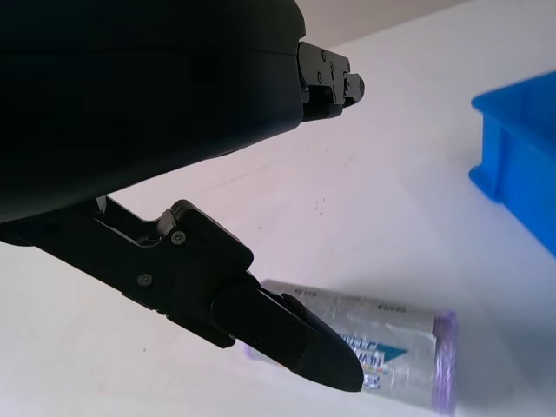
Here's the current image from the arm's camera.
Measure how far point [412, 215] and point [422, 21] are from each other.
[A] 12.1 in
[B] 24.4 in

[A]

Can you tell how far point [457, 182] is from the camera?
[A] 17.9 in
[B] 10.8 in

[B]

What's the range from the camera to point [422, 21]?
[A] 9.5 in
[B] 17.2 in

[B]

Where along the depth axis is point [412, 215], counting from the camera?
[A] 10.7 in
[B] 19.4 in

[A]

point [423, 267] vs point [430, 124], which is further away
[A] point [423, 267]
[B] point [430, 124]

[B]

